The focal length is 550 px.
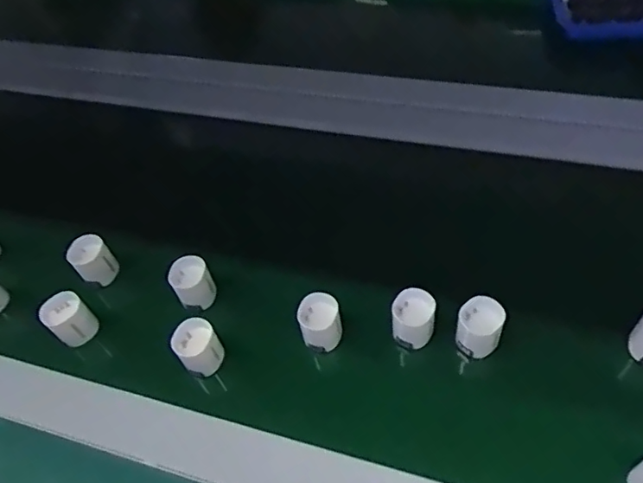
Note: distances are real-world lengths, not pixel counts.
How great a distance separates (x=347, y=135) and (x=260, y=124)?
0.093m

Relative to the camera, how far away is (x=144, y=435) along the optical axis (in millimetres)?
379

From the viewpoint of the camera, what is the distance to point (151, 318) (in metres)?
0.459

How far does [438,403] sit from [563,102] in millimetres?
321

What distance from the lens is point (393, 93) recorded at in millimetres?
569

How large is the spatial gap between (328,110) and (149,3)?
70.5 cm

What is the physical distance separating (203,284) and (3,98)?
411mm

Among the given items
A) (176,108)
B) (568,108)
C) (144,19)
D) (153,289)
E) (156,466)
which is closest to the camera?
(156,466)

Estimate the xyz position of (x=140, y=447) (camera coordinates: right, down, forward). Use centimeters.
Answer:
(-12.3, 13.9, 37.5)

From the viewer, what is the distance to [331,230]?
23.36 inches

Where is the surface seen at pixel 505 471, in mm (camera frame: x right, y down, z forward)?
(133, 166, 400)

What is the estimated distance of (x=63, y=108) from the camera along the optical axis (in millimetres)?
634

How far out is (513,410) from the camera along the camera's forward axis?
40.5 cm

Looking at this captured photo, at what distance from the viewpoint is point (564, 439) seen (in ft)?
1.287

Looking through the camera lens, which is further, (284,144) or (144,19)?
(144,19)

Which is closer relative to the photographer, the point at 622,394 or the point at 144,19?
the point at 622,394

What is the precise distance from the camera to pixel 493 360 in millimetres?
416

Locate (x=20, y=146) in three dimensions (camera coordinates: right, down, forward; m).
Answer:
(-0.382, -0.120, 0.702)

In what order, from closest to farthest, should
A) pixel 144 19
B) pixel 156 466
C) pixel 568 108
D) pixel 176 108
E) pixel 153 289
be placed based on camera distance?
pixel 156 466 → pixel 153 289 → pixel 568 108 → pixel 176 108 → pixel 144 19

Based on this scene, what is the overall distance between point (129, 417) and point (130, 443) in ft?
0.059

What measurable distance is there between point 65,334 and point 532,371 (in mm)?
352

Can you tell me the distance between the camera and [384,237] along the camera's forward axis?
0.612 m
